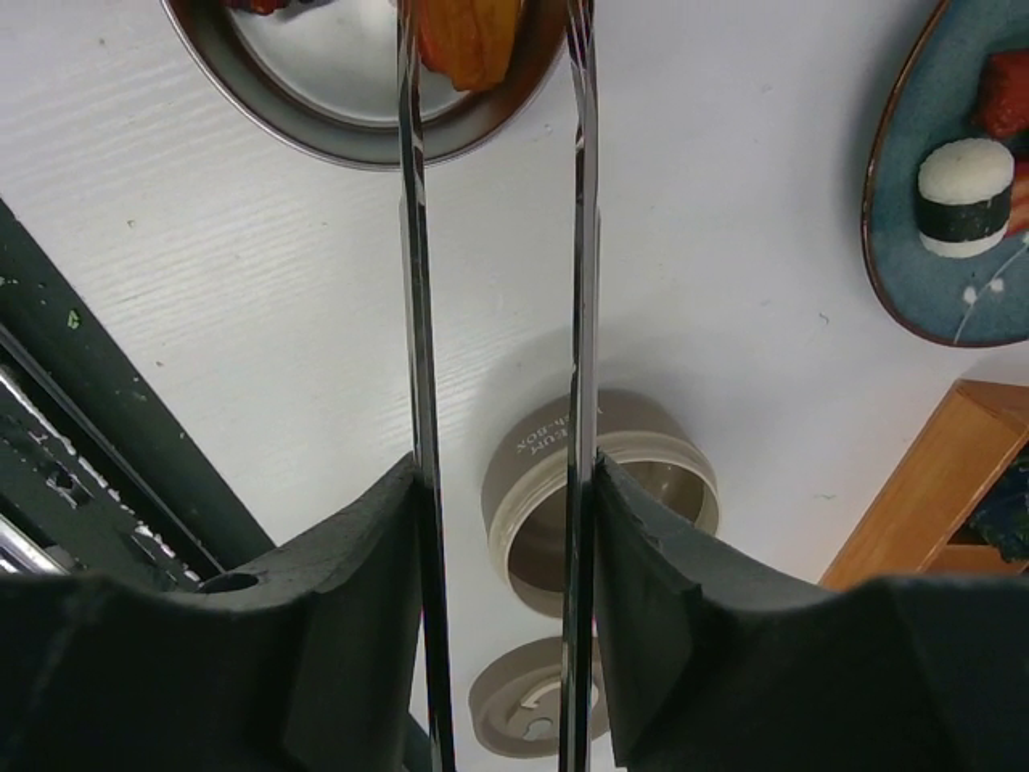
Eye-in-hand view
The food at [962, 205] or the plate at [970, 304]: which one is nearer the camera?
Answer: The food
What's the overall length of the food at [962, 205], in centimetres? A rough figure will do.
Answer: About 5 centimeters
